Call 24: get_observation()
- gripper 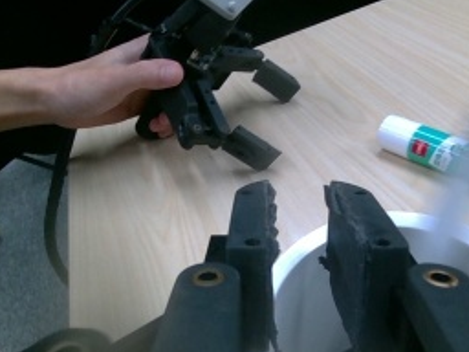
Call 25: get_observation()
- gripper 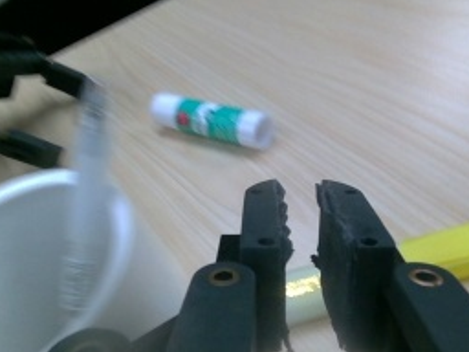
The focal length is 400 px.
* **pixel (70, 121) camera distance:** 379 mm
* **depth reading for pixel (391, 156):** 244 mm
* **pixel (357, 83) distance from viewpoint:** 305 mm
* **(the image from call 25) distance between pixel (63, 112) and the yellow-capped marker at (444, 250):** 351 mm
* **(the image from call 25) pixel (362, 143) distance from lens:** 259 mm
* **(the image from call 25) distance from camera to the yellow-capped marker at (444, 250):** 176 mm
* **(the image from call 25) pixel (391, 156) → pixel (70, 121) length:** 285 mm
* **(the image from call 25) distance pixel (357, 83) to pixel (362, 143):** 69 mm
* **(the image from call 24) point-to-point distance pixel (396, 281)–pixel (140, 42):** 306 mm
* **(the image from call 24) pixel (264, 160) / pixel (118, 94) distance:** 119 mm
